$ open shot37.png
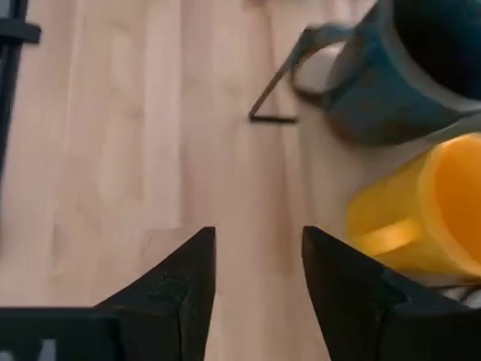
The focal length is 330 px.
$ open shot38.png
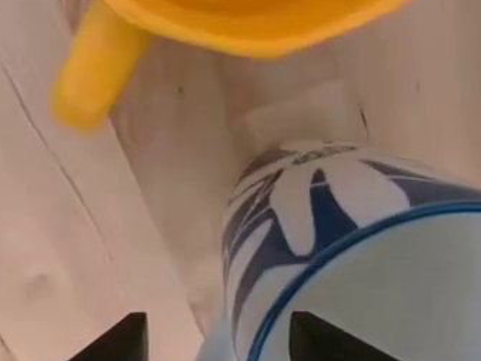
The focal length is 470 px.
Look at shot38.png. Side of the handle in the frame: left.
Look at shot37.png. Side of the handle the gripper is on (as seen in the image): left
